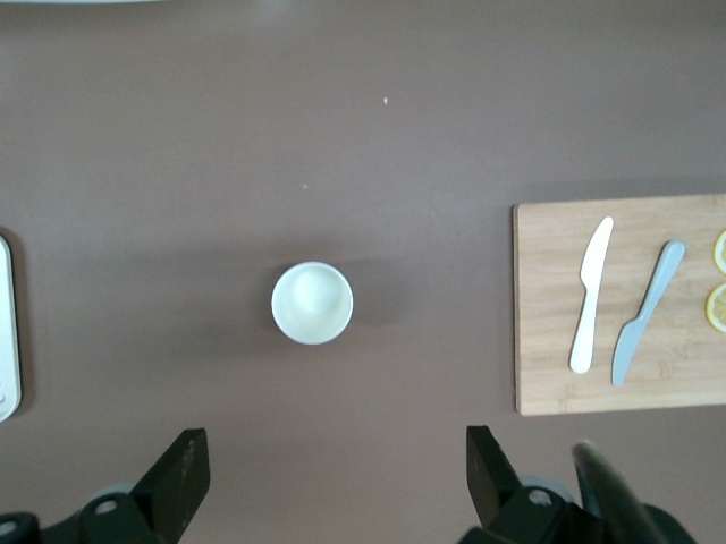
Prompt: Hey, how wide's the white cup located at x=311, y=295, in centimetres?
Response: 8.1 cm

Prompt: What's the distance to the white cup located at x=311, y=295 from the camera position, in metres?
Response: 0.489 m

